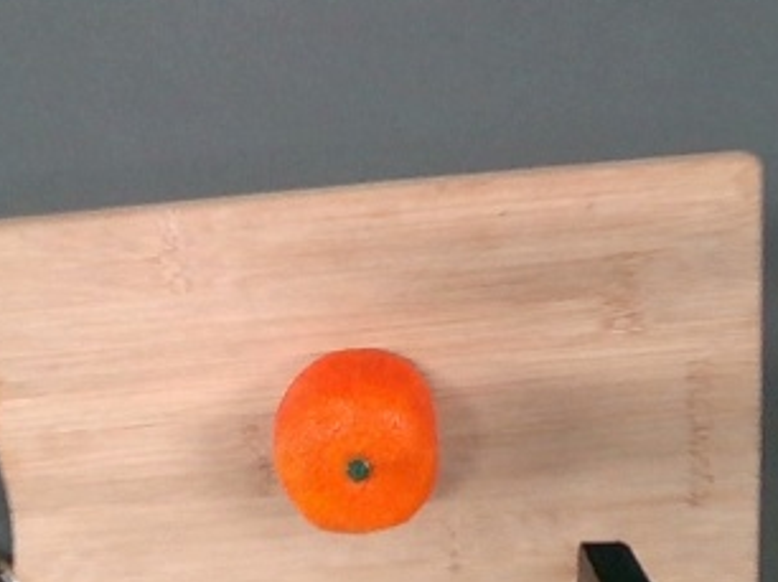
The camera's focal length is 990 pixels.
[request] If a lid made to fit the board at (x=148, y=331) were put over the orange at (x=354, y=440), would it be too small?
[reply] No.
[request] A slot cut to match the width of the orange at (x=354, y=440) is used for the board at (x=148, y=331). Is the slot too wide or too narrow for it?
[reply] Too narrow.
